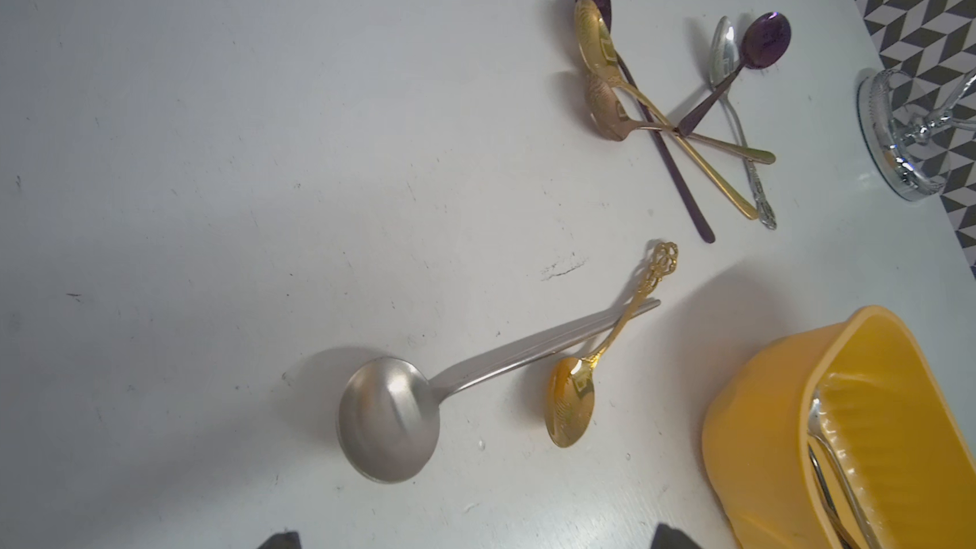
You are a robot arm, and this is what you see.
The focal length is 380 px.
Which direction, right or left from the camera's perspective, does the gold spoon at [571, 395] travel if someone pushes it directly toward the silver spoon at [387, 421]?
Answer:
left
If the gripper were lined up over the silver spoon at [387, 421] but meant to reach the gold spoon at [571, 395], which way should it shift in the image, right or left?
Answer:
right
